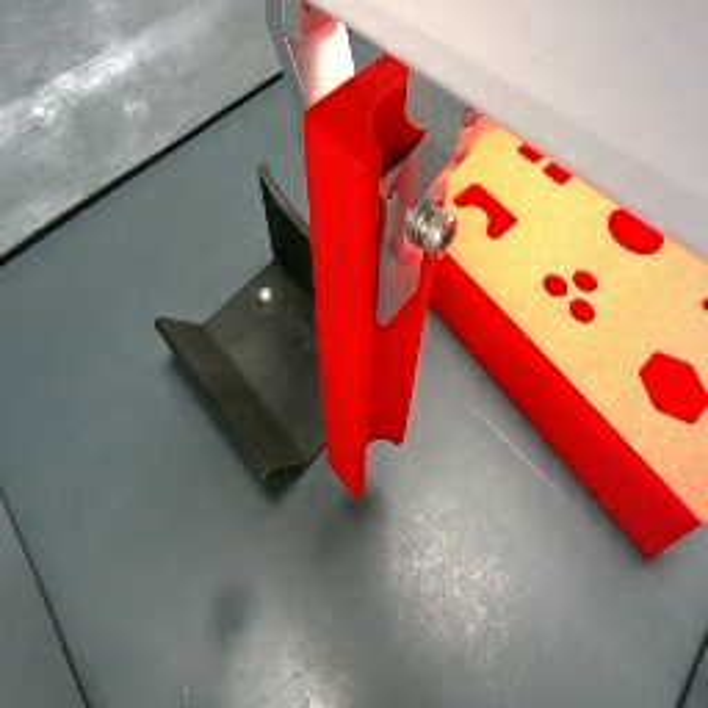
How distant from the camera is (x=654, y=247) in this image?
285mm

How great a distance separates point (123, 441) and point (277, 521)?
11.7cm

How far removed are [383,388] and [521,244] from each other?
13.7 cm

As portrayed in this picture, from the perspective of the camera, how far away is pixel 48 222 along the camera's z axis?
0.377 meters

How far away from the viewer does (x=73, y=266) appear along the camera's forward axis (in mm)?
363

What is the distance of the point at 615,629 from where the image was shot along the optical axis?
0.231 meters

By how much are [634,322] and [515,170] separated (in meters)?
0.120

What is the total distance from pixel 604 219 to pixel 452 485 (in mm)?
176

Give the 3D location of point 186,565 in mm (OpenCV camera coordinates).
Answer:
(-94, 94, 254)

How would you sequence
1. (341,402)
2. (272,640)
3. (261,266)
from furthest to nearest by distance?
(261,266)
(272,640)
(341,402)

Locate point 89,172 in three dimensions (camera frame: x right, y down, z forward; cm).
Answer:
(-23.4, -12.4, 39.1)

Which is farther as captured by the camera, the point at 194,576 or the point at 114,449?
the point at 114,449

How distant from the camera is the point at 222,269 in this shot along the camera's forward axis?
35.6cm

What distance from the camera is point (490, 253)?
287 mm

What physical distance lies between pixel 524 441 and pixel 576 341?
5.9 cm

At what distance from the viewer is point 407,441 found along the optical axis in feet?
0.932

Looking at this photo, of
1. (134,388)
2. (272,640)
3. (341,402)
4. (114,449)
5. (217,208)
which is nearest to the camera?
(341,402)

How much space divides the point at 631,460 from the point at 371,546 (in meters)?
0.146

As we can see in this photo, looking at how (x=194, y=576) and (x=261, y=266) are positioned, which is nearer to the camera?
(x=194, y=576)

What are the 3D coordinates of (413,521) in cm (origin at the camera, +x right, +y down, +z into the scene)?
(4.1, 7.6, 26.1)

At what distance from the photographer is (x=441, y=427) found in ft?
0.943

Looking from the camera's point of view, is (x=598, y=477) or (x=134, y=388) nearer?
(x=598, y=477)

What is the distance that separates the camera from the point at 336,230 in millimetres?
141
